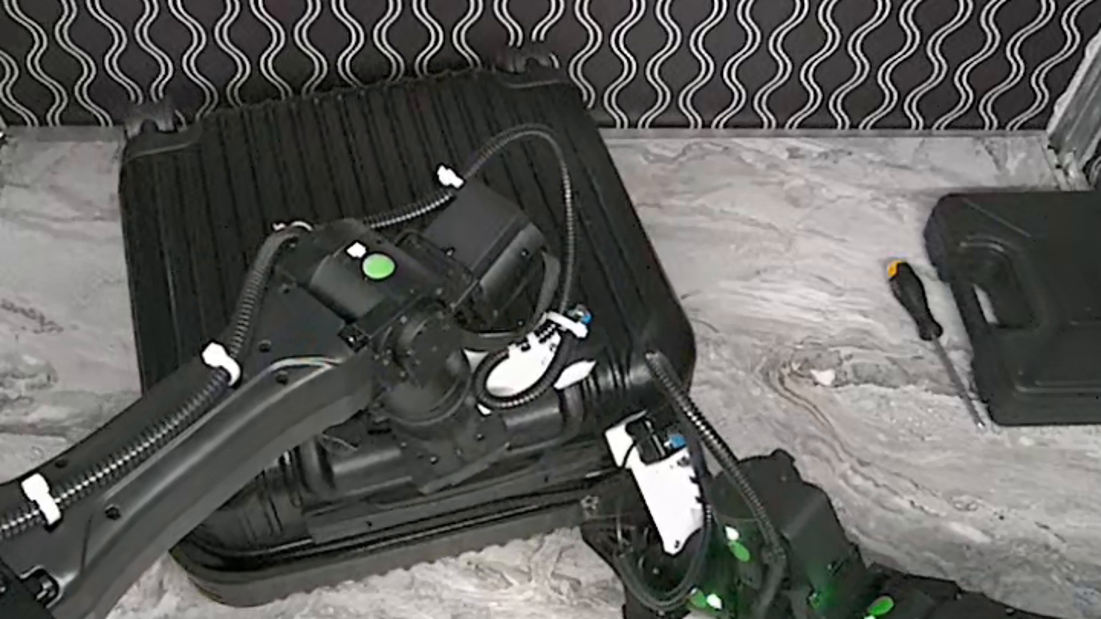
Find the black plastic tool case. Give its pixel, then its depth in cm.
(1068, 304), 102.0 cm
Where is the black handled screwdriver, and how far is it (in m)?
(910, 288), 1.077 m
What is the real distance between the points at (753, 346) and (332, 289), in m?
0.609
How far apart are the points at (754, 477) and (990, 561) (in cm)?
37.1
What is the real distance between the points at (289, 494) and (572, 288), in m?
0.241
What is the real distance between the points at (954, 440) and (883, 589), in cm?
37.2
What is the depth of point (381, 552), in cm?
83.7
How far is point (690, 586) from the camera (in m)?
0.741
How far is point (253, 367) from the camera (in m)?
0.513
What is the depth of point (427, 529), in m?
0.833
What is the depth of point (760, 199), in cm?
117.5
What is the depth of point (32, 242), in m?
1.143
